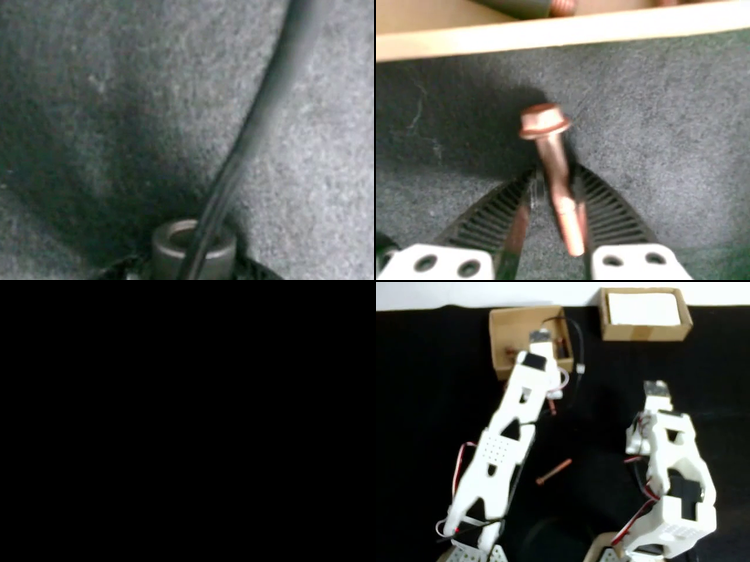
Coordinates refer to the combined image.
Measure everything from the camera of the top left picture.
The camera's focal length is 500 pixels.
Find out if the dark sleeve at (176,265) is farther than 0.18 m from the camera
No.
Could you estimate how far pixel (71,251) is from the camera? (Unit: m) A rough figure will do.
0.11 m from the camera.
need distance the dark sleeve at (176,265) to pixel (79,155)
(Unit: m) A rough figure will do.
Roughly 0.03 m in a straight line.
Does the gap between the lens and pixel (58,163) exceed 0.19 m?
No.
